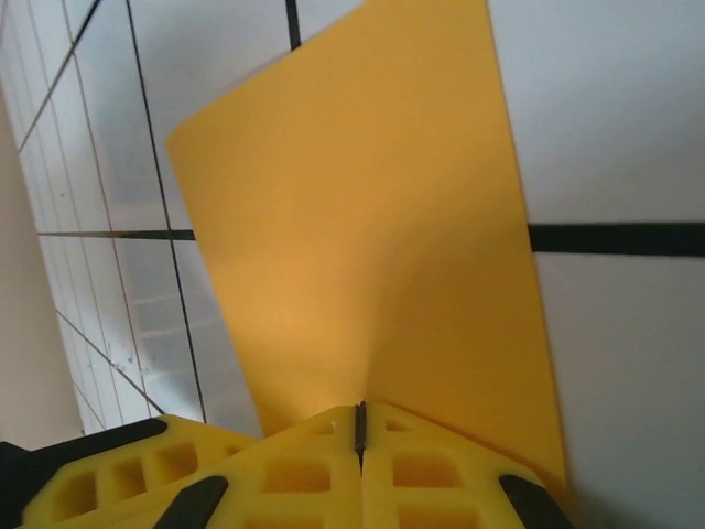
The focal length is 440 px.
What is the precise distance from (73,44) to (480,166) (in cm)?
25.7

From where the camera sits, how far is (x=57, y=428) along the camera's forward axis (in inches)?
24.14

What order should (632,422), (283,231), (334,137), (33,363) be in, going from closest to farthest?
(632,422) → (334,137) → (283,231) → (33,363)

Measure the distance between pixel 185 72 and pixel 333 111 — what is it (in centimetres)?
7.3

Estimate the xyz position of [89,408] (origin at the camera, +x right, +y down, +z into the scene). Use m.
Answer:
(-0.309, 0.164, 0.508)

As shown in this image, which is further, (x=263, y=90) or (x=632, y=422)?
(x=263, y=90)

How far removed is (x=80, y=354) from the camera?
0.469 metres

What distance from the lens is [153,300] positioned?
0.209 meters

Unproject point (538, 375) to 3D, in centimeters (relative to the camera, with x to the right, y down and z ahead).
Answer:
(2.7, 1.6, 6.4)

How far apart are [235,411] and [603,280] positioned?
13.7cm

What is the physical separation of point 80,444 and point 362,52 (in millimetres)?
119

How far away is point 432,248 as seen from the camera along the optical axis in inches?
2.86

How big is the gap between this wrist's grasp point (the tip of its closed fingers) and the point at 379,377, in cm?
1.3

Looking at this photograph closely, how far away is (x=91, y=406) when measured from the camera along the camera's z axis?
48.4 cm

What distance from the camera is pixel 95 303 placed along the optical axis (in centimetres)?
33.5

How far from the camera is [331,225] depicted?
0.300 feet

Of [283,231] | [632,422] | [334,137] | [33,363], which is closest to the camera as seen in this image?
[632,422]

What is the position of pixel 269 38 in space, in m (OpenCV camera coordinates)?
(-0.018, -0.052, 0.097)

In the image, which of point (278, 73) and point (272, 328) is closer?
point (278, 73)

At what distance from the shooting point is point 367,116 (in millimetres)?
78

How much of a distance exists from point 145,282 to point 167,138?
8.8 centimetres

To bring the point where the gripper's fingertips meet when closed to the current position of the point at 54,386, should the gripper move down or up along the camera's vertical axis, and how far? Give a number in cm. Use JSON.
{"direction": "down", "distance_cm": 12.9}

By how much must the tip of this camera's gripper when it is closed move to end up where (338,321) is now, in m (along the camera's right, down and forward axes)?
(-0.005, -0.023, 0.003)

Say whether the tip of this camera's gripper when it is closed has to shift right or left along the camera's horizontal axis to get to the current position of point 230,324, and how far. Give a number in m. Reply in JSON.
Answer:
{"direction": "left", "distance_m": 0.042}

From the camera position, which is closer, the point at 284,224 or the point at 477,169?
the point at 477,169

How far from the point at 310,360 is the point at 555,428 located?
0.061 meters

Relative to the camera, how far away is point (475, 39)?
0.197 feet
